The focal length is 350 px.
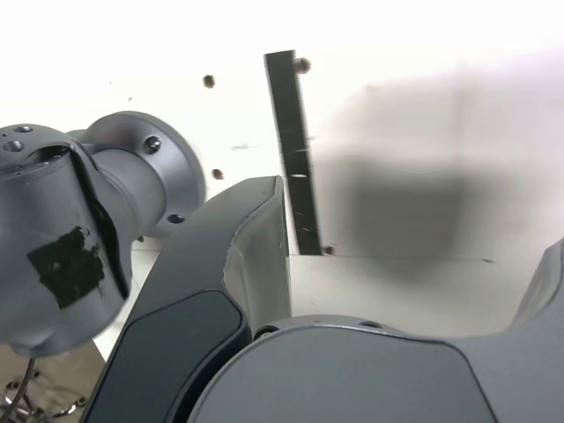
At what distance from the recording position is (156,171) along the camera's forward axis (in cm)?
24.7

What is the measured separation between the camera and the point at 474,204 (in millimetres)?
222

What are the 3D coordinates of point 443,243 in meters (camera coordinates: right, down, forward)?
(0.116, 0.022, 0.241)

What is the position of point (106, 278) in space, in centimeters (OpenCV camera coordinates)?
(-10.1, 3.9, 20.1)

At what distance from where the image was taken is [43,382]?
2.15 m

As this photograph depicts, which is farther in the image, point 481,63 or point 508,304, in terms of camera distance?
point 508,304

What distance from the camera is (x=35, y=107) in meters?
0.27

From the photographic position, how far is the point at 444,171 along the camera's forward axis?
0.22m

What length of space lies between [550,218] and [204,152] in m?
0.23

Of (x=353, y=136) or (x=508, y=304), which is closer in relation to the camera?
(x=353, y=136)

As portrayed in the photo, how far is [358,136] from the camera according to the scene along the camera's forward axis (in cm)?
21.9

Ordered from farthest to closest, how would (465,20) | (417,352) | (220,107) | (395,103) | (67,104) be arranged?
(67,104) → (220,107) → (395,103) → (465,20) → (417,352)

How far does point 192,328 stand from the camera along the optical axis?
0.221 feet

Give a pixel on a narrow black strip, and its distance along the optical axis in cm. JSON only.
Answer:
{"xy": [294, 159], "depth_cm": 23.8}

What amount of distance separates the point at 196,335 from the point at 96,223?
157 mm

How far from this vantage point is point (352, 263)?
26.9 centimetres

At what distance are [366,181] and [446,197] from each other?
0.173ft

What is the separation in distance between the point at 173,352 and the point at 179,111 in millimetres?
210
